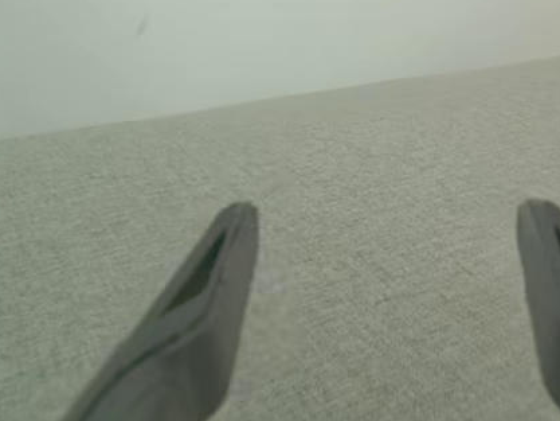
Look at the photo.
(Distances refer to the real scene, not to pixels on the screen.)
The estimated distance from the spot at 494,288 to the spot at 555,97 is 22cm.
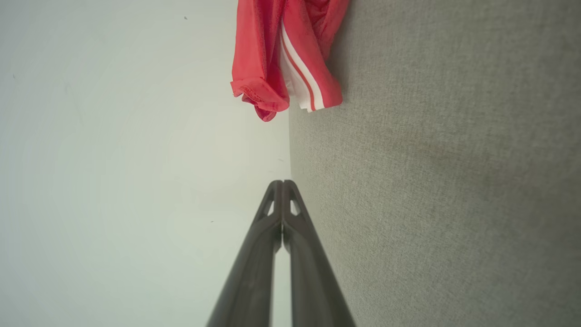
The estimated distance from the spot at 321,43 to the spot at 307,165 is 19cm.
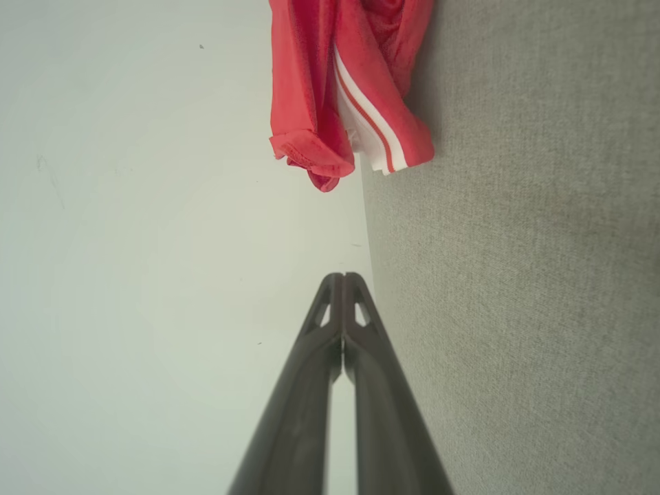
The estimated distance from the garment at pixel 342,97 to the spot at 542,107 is 9cm.
